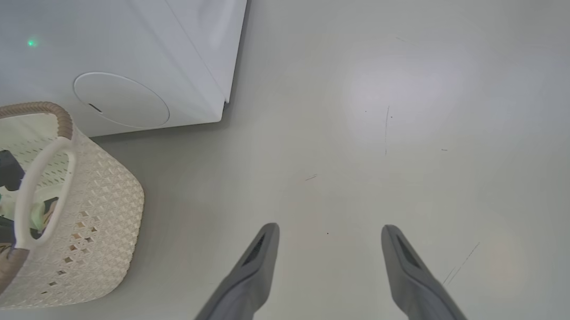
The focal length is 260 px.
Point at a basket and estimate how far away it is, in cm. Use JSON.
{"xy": [60, 269], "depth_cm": 22.6}
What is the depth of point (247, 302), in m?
0.063
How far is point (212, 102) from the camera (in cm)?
33.4
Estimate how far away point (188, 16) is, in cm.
28.6
